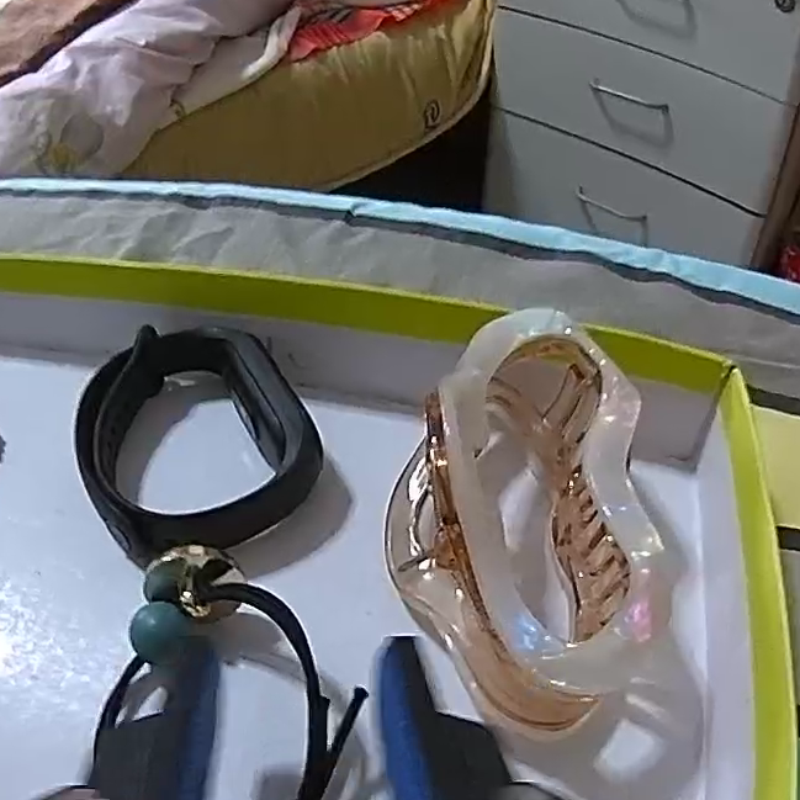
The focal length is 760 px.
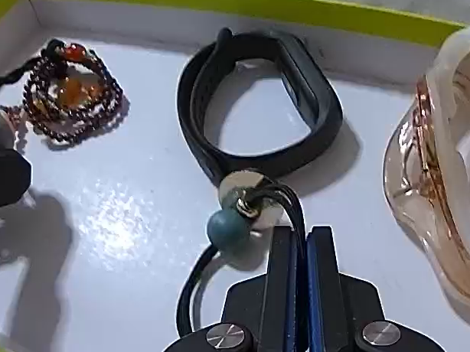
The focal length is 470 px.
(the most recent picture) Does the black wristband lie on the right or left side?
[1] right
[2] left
[1] right
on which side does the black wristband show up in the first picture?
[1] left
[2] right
[1] left
